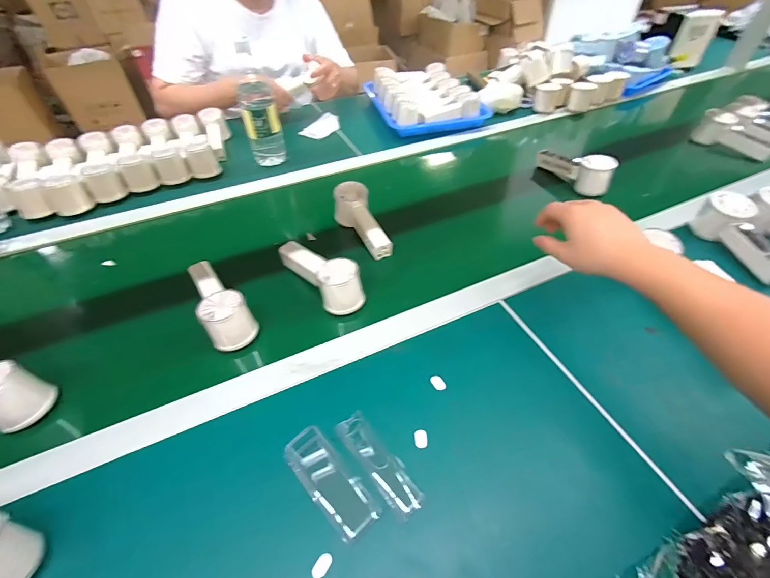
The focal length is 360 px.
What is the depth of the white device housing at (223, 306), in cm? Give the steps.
Endpoints: (195, 263), (242, 349)
Actual size ≈ 13.2 cm
Size in the image = √((242 - 195)² + (349 - 263)²) = 98 px
Distance = focal length · actual size / size in the image = 360 · 13.2 / 98 = 48.5 cm
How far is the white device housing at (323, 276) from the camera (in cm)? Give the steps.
Endpoints: (290, 241), (355, 312)
Actual size ≈ 13.8 cm
Size in the image = √((355 - 290)² + (312 - 241)²) = 96 px
Distance = focal length · actual size / size in the image = 360 · 13.8 / 96 = 51.8 cm
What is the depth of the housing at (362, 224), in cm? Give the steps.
Endpoints: (341, 182), (377, 260)
Actual size ≈ 14.3 cm
Size in the image = √((377 - 341)² + (260 - 182)²) = 86 px
Distance = focal length · actual size / size in the image = 360 · 14.3 / 86 = 59.9 cm
